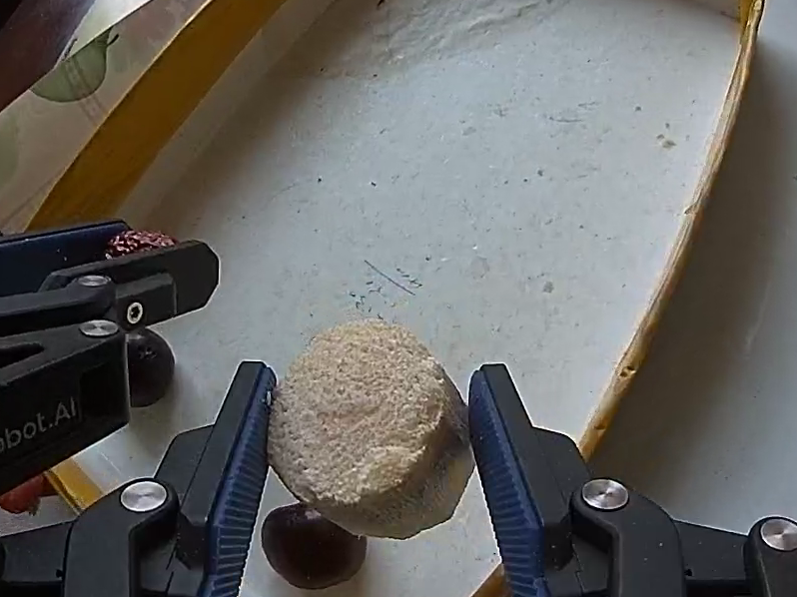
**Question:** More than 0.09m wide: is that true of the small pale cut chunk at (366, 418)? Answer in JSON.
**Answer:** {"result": false}

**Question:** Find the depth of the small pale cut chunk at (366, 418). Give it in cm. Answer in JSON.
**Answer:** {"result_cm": 10.7}

